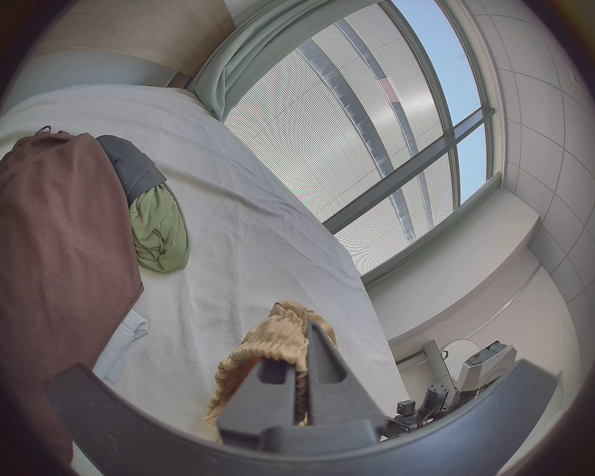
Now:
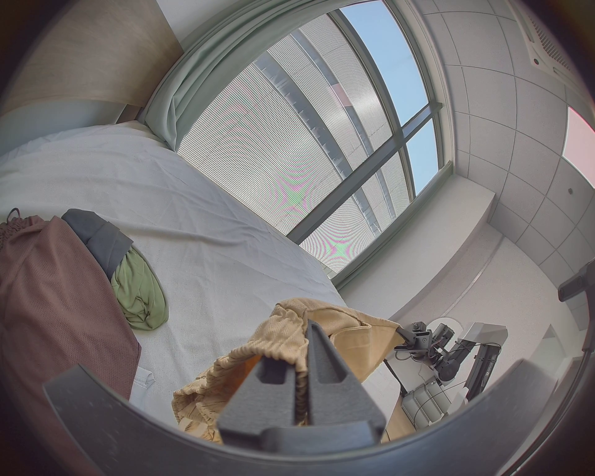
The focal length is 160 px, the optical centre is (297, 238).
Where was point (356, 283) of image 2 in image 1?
[385, 286]
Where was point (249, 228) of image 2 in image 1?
[288, 204]
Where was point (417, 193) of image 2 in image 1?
[462, 202]
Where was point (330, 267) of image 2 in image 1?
[357, 267]
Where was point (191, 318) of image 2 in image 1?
[213, 273]
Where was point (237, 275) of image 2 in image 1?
[271, 243]
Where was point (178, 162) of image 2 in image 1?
[224, 131]
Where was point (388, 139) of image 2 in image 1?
[436, 140]
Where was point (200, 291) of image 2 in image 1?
[229, 248]
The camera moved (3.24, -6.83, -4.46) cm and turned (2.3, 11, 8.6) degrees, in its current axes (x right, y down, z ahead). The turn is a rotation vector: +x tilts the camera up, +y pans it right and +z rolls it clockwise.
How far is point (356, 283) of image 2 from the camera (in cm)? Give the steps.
In image 1: (385, 286)
Lens distortion: too large to triangulate
Depth ≈ 208.7 cm
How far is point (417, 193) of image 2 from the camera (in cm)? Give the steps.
In image 1: (462, 202)
Lens distortion: too large to triangulate
Depth ≈ 197.4 cm
